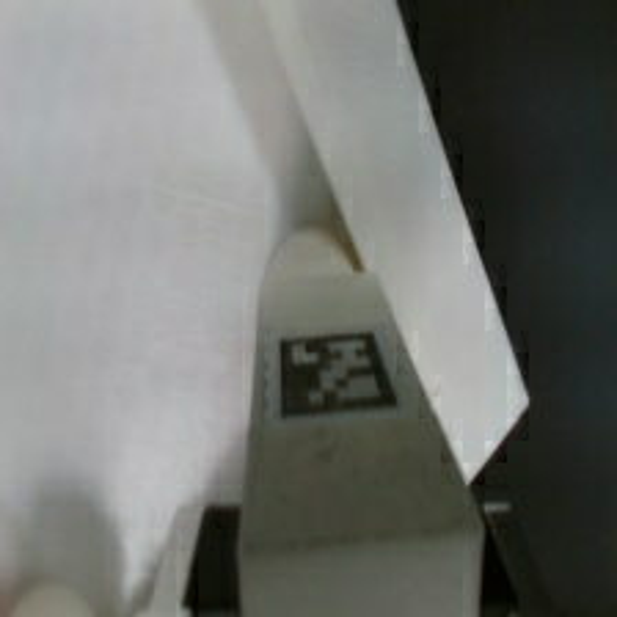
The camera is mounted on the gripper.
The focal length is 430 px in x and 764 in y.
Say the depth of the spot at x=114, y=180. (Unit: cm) 13.1 cm
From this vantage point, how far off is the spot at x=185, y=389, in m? 0.144 m
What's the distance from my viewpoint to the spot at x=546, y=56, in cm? 14.0 cm
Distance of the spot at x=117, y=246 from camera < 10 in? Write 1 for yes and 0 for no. 1
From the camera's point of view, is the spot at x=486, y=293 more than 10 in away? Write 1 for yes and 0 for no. 0
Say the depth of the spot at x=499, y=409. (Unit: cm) 12.8 cm
